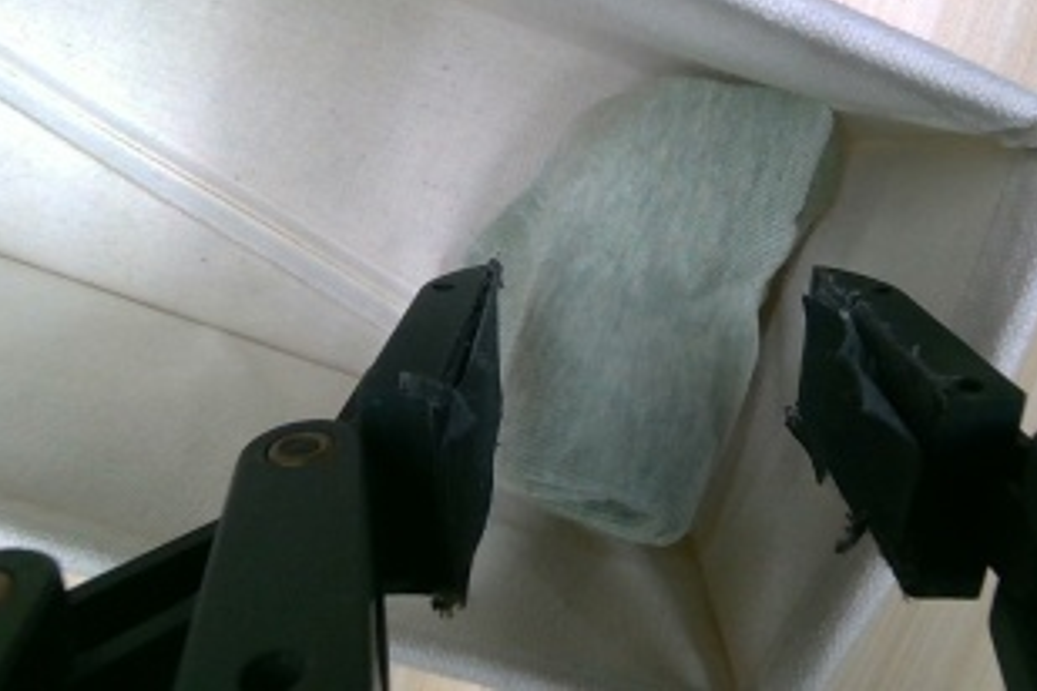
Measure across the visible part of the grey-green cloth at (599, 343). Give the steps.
Physical size ≈ 8.3 cm
Edge pixels: (537, 501), (704, 80)
Size in the image = √((704 − 537)² + (501 − 80)²) = 453 px
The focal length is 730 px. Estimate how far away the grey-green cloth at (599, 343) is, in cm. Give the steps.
Distance from the camera = focal length × physical size ÷ size in the image = 730 × 8.3 ÷ 453 = 13.4 cm
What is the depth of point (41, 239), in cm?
18.3
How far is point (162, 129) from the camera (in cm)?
18.0
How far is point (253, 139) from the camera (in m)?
0.181
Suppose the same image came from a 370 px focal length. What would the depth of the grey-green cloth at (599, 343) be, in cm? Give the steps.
Distance from the camera = focal length × physical size ÷ size in the image = 370 × 8.3 ÷ 453 = 6.8 cm
